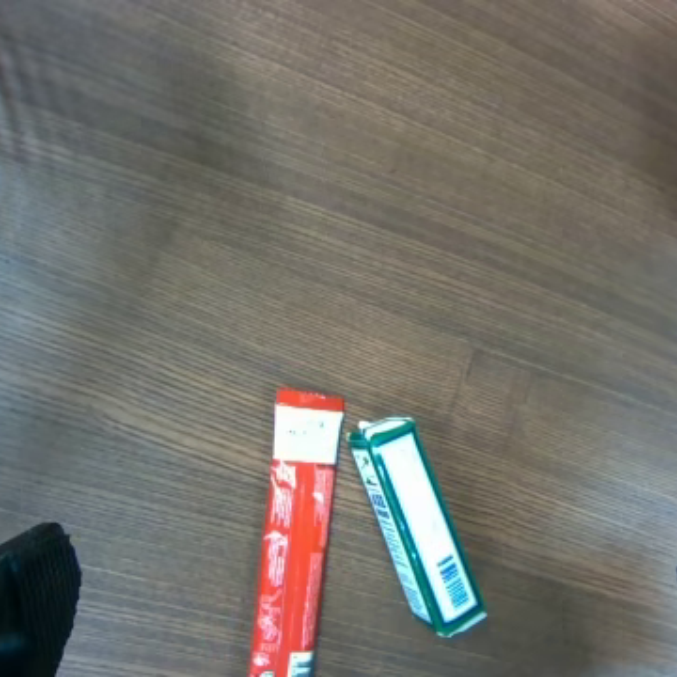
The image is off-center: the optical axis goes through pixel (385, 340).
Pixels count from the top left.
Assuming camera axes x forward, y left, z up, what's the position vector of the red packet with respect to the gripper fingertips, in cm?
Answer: (19.4, 3.4, -0.1)
